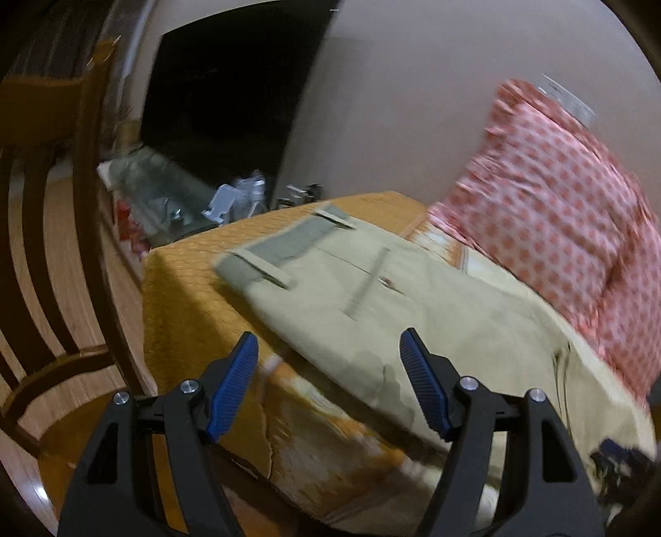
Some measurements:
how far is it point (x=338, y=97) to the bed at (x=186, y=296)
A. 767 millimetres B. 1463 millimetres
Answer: A.
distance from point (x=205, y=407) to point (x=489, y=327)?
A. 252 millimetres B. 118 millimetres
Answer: A.
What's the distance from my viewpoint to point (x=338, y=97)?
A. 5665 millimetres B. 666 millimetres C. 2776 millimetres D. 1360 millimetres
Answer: B.
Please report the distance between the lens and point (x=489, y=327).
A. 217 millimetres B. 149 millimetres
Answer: A.
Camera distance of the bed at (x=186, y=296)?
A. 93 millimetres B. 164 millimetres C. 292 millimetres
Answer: B.
